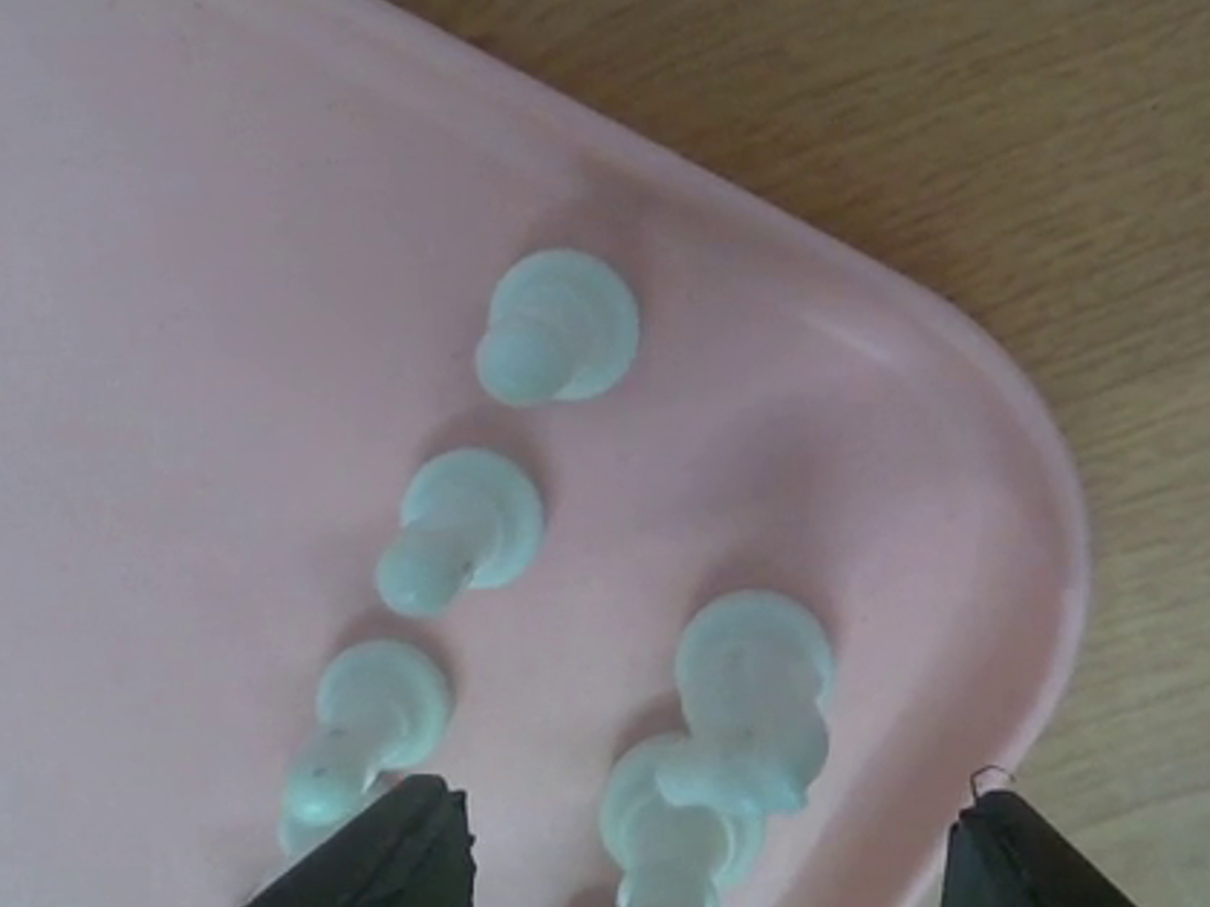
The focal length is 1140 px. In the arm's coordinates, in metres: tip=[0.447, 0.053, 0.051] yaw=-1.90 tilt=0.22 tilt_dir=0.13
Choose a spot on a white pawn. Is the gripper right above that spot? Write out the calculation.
White pawn: at (469, 501)
Spot straight below the gripper: (751, 673)
Gap right in the picture ≈ -0.029 m
Gap up in the picture ≈ 0.021 m
Picture right, in the arm's axes = (cos(yaw), sin(yaw)) = (cos(-1.90), sin(-1.90)) = (-0.323, -0.946)
Picture up, in the arm's axes = (-sin(yaw), cos(yaw)) = (0.946, -0.323)
Move = gap right * picture right + gap up * picture up = -0.029 * (-0.323, -0.946) + 0.021 * (0.946, -0.323) = (0.029, 0.021) m
New position = tip + move = (0.447, 0.053) + (0.029, 0.021) = (0.476, 0.074) m
Length of the move = sqrt(0.029^2 + 0.021^2) = 0.036 m
Lined up (within 0.02 m)? 0.036 >= 0.02, so no
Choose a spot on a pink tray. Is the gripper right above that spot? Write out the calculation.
Pink tray: at (157, 218)
Spot straight below the gripper: (751, 673)
Gap right in the picture ≈ -0.066 m
Gap up in the picture ≈ 0.050 m
Picture right, in the arm's axes = (cos(yaw), sin(yaw)) = (cos(-1.90), sin(-1.90)) = (-0.323, -0.946)
Picture up, in the arm's axes = (-sin(yaw), cos(yaw)) = (0.946, -0.323)
Move = gap right * picture right + gap up * picture up = -0.066 * (-0.323, -0.946) + 0.050 * (0.946, -0.323) = (0.069, 0.046) m
New position = tip + move = (0.447, 0.053) + (0.069, 0.046) = (0.516, 0.099) m
Length of the move = sqrt(0.069^2 + 0.046^2) = 0.083 m
Lined up (within 0.02 m)? 0.083 >= 0.02, so no
